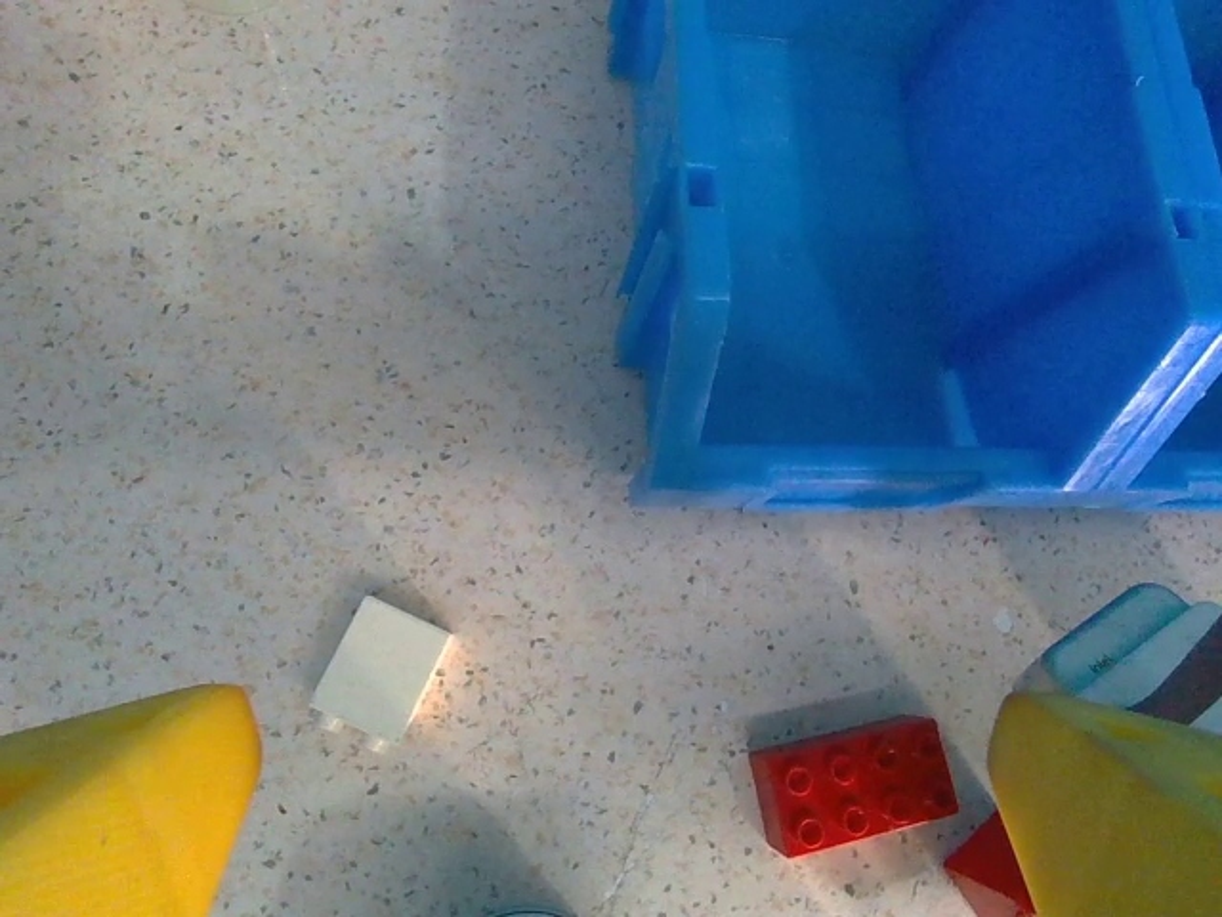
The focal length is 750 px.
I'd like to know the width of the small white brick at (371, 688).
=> It measures about 3.1 cm.
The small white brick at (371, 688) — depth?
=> 23.6 cm, roughly.
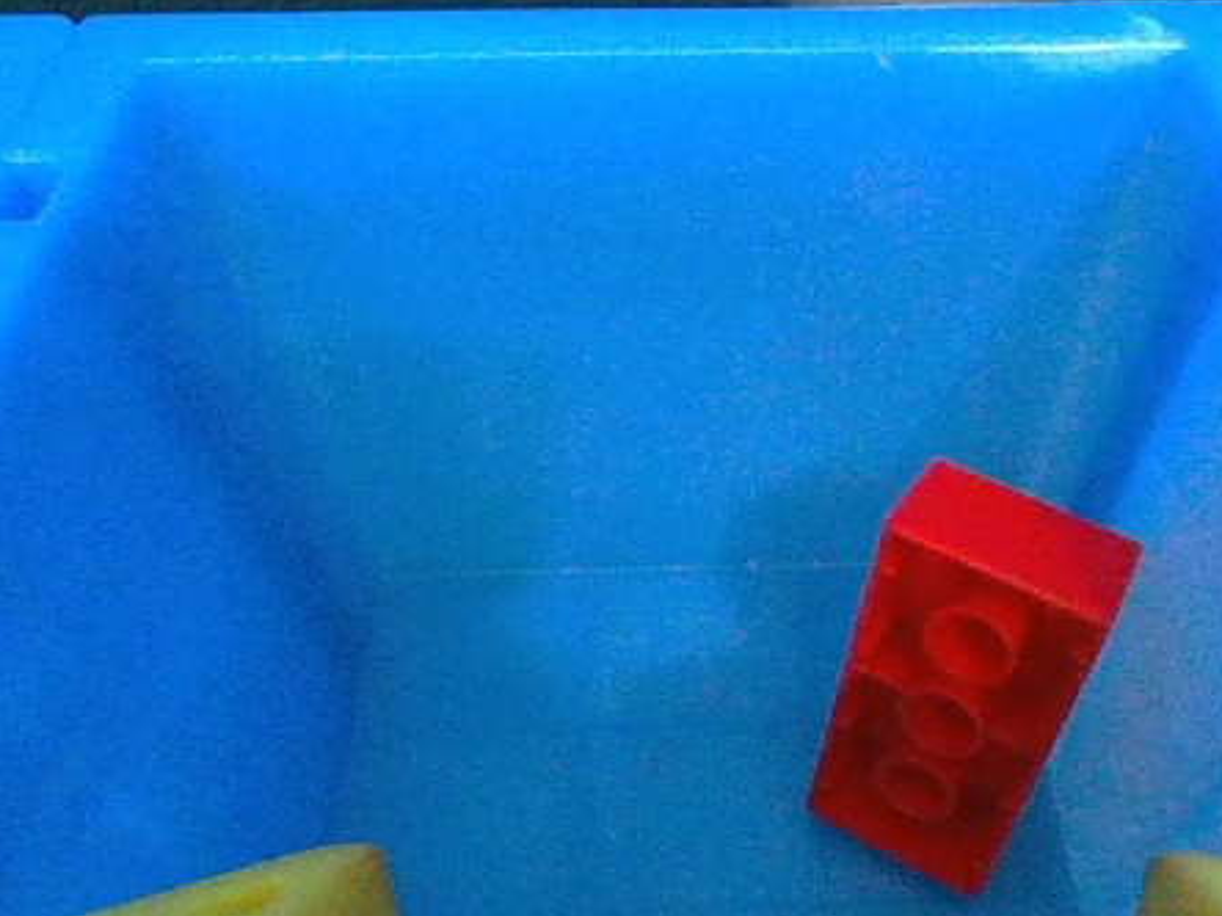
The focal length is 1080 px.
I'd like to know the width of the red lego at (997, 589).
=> It measures about 2.9 cm.
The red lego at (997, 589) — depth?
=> 13.0 cm, roughly.
